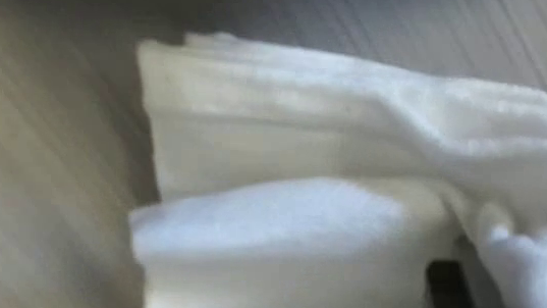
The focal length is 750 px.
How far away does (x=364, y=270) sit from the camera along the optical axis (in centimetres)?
17.9

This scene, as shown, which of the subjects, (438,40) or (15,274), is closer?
(438,40)

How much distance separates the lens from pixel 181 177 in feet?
0.640

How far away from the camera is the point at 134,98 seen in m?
0.210

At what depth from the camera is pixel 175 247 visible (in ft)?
0.609

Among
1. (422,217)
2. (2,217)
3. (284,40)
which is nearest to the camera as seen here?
(422,217)

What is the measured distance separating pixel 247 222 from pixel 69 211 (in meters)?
0.072

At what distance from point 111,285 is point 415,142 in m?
0.115

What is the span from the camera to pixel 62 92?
214 millimetres

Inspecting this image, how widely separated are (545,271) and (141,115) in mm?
120

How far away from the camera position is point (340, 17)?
18.9cm

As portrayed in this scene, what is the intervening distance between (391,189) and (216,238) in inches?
1.74

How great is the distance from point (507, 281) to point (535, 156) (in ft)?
0.101

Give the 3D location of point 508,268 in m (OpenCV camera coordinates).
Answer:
(0.046, 0.022, 0.140)

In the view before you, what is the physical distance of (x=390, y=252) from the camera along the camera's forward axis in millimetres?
174

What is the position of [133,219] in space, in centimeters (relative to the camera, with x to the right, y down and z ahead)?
(-3.4, 1.7, 19.0)

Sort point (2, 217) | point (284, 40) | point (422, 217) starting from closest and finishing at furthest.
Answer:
point (422, 217) → point (284, 40) → point (2, 217)

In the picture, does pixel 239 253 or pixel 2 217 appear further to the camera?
pixel 2 217

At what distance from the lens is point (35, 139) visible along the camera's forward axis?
221 mm

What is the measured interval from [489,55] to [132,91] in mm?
95

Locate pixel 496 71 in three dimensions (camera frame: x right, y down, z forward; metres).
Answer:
(0.056, -0.021, 0.185)

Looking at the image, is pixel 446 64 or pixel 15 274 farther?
pixel 15 274

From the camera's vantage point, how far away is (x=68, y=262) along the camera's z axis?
236 mm
